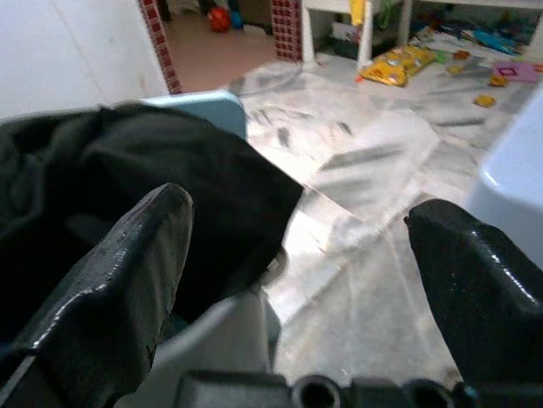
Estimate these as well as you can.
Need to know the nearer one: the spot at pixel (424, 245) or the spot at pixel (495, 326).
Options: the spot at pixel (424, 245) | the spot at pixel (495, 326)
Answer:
the spot at pixel (495, 326)
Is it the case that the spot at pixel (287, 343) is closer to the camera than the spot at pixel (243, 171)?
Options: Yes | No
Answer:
No
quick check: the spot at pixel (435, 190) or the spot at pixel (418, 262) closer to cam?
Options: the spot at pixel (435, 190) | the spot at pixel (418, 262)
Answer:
the spot at pixel (418, 262)
